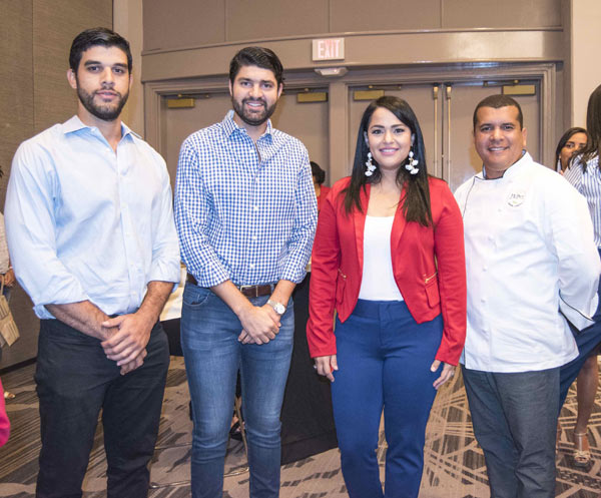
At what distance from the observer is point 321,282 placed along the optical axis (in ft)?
6.47

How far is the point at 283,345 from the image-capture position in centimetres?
196

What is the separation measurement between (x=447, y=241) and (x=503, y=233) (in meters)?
0.20

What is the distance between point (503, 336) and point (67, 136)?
1.56 metres

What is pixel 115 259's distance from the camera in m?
1.68

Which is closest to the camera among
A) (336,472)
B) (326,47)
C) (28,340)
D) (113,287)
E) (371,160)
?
(113,287)

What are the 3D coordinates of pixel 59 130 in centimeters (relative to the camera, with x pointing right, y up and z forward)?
(-74, 36, 167)

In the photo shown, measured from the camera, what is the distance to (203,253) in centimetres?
188

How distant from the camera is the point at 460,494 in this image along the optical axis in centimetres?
251

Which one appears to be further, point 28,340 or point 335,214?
point 28,340

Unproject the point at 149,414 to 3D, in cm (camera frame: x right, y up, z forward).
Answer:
(-50, -55, 181)

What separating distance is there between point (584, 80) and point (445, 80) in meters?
1.35

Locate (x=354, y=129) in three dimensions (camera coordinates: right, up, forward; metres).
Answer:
(0.62, 1.37, 6.25)

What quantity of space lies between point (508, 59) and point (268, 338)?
481 centimetres

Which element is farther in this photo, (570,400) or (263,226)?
(570,400)

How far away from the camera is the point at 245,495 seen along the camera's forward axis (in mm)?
2535

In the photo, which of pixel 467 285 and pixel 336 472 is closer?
pixel 467 285

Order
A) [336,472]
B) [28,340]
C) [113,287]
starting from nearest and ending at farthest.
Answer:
[113,287]
[336,472]
[28,340]

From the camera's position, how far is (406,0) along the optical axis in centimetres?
580

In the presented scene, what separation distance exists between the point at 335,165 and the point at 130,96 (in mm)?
2540

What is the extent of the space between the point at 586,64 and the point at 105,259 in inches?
206

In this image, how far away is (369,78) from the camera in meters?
5.95

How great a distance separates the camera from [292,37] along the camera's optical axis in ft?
19.2
